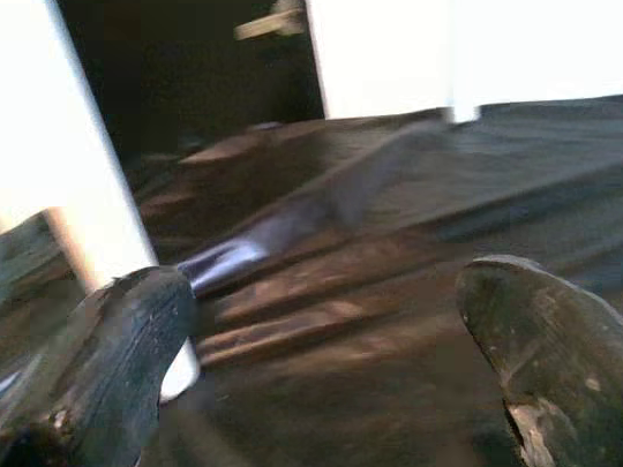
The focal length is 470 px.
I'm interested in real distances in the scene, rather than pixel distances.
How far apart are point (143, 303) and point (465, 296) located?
0.062 meters

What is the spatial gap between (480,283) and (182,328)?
0.058 meters

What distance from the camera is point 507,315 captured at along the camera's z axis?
8.5 centimetres

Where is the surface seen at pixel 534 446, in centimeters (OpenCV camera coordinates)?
(3.5, 3.4, 7.6)

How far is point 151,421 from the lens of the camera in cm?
7.7

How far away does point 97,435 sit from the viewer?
0.062 meters

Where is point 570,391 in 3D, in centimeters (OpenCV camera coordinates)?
(3.8, 2.3, 7.1)

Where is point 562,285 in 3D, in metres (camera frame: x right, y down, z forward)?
(0.040, 0.008, 0.077)

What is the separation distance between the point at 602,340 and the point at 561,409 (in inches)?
0.51

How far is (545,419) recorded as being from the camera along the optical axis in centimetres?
7.5

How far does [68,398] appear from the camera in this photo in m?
0.059

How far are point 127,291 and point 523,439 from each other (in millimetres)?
70

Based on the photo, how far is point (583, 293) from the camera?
74 millimetres

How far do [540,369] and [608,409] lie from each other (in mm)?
13

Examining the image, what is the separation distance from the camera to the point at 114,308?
72 mm

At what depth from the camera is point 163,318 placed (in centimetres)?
8.1

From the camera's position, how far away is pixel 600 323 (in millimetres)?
69

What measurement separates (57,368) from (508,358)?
0.073 meters
